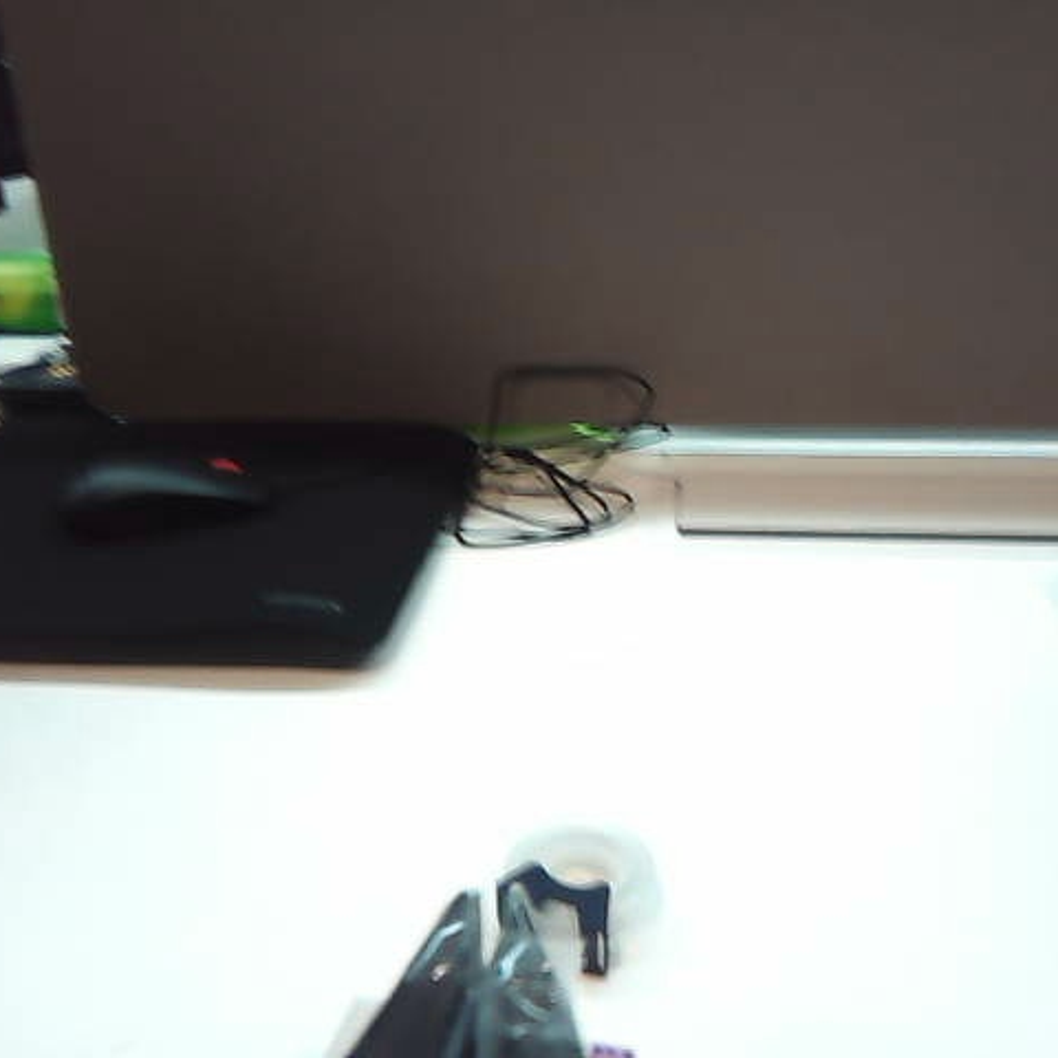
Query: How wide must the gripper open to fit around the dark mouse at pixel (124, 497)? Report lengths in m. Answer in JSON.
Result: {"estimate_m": 0.040}
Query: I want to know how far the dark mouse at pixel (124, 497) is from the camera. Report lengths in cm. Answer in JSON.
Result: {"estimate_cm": 52.1}
